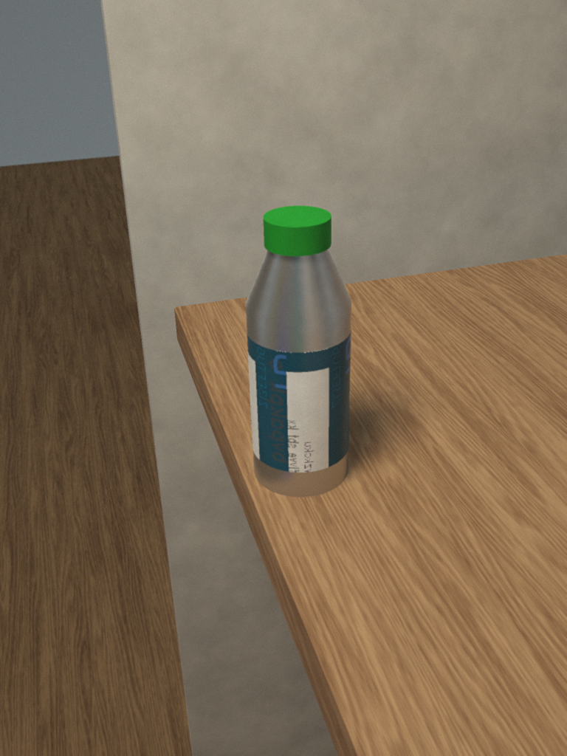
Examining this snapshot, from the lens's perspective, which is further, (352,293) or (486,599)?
(352,293)

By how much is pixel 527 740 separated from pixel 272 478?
0.168 metres

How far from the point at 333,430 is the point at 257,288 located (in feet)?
0.256

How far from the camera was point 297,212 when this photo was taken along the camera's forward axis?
35.9 centimetres

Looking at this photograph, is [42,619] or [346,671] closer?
[346,671]

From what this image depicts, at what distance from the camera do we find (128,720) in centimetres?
134.0

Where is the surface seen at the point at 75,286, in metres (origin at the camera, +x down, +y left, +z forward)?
(-0.336, 0.759, 2.965)

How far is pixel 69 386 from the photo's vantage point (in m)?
2.318

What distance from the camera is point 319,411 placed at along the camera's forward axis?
37.8 centimetres

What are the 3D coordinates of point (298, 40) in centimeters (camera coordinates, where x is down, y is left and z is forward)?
(-30.6, -1.4, 73.6)

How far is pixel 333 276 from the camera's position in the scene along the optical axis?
361mm

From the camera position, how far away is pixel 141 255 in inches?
31.09

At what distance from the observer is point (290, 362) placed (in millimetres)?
364

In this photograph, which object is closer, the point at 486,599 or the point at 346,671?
the point at 346,671

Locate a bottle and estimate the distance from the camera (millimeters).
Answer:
(299,356), 362 millimeters

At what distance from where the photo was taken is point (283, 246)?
1.142 feet

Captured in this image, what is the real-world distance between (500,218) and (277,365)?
0.592 metres

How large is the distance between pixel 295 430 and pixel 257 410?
2.2 cm
